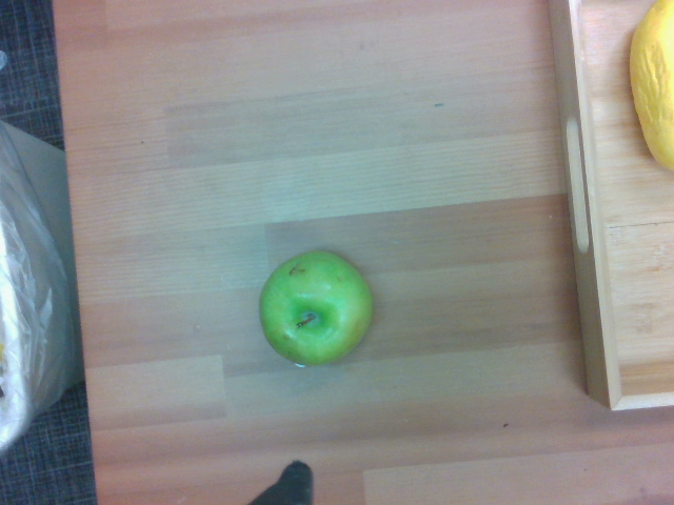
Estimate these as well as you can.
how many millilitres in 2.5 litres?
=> 2.5 litres is 2500 millilitres.
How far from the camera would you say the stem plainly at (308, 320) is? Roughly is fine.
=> 36 cm
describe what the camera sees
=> A green apple sits on a wood-plank tabletop, with a wooden tray holding a yellow item at the right, a plastic-lined container at the left, and a dark gripper tip at the bottom.
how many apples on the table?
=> There is one apple on the table.
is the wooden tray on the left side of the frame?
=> No, the wooden tray is on the right side of the frame.
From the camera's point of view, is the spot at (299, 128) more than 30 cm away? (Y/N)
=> Y
